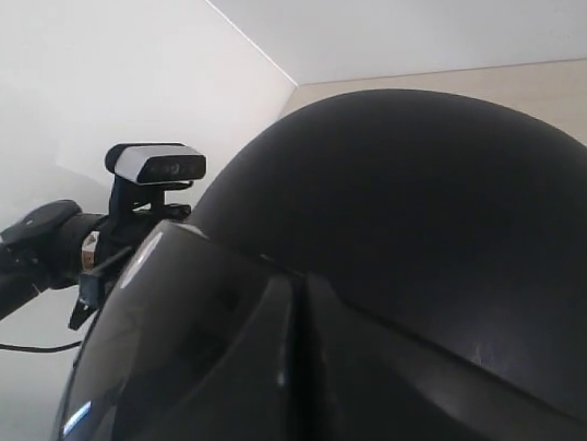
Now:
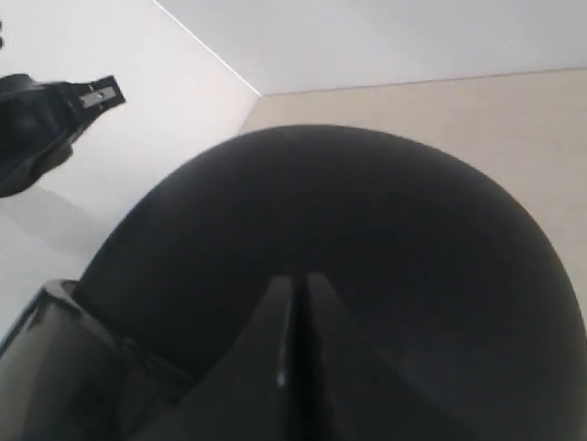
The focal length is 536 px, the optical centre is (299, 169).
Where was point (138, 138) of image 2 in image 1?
[184, 124]
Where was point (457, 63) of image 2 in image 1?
[506, 51]
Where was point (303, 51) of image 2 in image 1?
[348, 40]
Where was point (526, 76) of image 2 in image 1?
[577, 64]
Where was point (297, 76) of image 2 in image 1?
[339, 66]
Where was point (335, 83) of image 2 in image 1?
[378, 72]
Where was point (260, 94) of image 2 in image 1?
[296, 83]
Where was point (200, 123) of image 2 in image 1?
[242, 112]
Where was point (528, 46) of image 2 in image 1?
[582, 32]
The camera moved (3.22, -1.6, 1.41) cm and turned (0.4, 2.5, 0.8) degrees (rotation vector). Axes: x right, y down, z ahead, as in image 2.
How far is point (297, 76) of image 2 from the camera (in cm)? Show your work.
Match in image 1: (339, 66)
Lens distortion: small
With the camera's turn undone = (339, 66) rotated by (-0.4, -2.5, -0.8) degrees = (314, 70)
Parallax in x = 314 - 297 = 17 px
Pixels from centre = 314 - 299 = 15 px
Depth = (focal length × move right - pixels from centre × move ahead) / parallax = (536 × 3.22 - 15 × 1.41) / 17 = (1725.92 - 21.15) / 17 = 1704.77 / 17 = 100.3 cm
